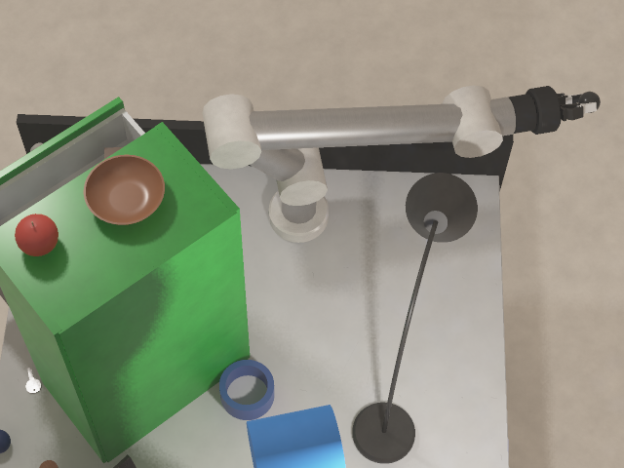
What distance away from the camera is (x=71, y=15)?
143.20 inches

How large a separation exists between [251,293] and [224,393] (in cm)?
23.0

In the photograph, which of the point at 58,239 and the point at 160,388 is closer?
the point at 58,239

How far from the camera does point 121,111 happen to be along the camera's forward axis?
6.846ft

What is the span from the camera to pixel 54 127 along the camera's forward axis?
8.403 feet

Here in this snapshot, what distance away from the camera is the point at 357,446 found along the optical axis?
2.370m

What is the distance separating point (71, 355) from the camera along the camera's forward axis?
1.944m

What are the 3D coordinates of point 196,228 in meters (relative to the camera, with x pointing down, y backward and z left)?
(-0.008, -1.952, 0.170)

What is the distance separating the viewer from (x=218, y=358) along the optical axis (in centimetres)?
235.1

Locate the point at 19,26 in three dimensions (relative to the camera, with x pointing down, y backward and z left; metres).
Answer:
(-0.566, -3.616, 0.800)

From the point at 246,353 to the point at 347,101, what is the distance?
1.248m

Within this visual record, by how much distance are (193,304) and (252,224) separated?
515 millimetres

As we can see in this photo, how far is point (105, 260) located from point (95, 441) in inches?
18.28

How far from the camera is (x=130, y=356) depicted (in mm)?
2087

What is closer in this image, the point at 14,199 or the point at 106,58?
the point at 14,199

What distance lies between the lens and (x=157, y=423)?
2385 mm

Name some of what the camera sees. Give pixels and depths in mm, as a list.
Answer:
- bowl (124, 189): 1977 mm
- key (32, 383): 2430 mm

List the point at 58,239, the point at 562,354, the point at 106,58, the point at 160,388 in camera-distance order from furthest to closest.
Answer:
the point at 106,58, the point at 562,354, the point at 160,388, the point at 58,239
